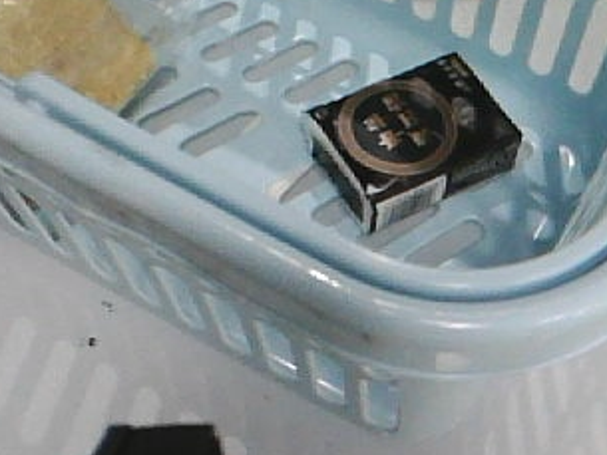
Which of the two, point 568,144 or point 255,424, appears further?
point 568,144

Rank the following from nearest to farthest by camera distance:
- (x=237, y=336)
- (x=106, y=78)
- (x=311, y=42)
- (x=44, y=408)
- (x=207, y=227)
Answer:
(x=207, y=227)
(x=237, y=336)
(x=44, y=408)
(x=106, y=78)
(x=311, y=42)

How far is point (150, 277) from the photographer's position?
0.34 metres

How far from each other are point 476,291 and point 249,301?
0.05 meters

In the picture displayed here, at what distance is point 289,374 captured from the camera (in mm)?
355

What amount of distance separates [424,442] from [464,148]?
11.8 centimetres

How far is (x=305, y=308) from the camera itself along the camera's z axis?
197 millimetres

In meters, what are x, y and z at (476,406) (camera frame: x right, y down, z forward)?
(0.067, 0.069, 0.374)

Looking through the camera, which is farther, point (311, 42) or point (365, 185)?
point (311, 42)

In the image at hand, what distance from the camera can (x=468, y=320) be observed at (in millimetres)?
187

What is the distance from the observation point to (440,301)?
0.626 feet

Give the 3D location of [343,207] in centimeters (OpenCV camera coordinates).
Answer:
(1.7, -0.8, 41.0)

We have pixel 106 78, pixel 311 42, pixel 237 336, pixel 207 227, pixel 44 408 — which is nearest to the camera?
pixel 207 227

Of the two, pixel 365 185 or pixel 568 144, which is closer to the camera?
pixel 365 185

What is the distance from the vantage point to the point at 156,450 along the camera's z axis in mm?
108

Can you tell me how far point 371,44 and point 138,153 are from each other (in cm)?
25.9

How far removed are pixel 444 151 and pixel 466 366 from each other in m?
0.21

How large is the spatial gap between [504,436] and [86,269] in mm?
172

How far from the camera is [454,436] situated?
1.210 feet

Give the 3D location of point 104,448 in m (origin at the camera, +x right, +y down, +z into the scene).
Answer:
(-0.021, 0.024, 0.109)

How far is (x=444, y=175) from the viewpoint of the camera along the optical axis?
0.39 m

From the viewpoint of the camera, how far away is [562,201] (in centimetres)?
41.0

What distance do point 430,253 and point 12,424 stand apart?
0.564 ft
